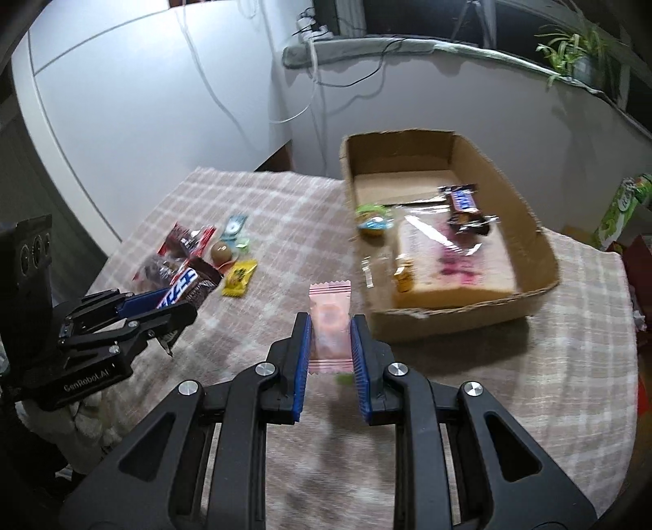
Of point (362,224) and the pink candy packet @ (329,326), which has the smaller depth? Depth-wise, of point (362,224) and the pink candy packet @ (329,326), the nearer is the pink candy packet @ (329,326).
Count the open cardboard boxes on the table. There is one open cardboard box on the table.
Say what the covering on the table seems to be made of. Checked woven fabric
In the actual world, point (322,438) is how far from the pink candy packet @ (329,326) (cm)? The segment joining point (322,438) and the pink candy packet @ (329,326) has a length of 9.8 cm.
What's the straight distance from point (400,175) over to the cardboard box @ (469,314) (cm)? As the crow flies, point (400,175) to the cardboard box @ (469,314) is 24.2 cm.
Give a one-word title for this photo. Snacks
